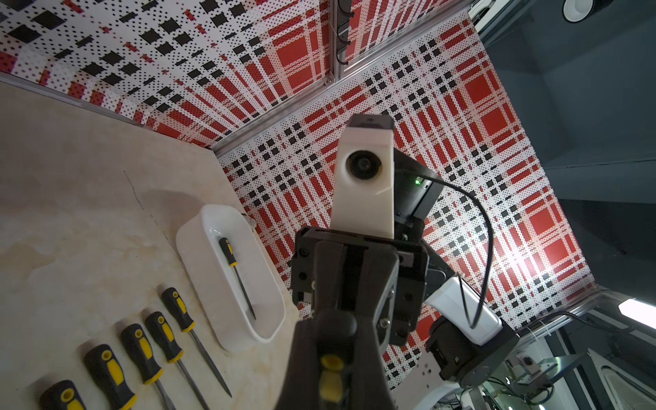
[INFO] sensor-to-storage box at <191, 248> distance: 373 millimeters
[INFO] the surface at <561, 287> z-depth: 802 millimeters
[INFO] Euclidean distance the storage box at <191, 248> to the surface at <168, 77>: 318 millimeters
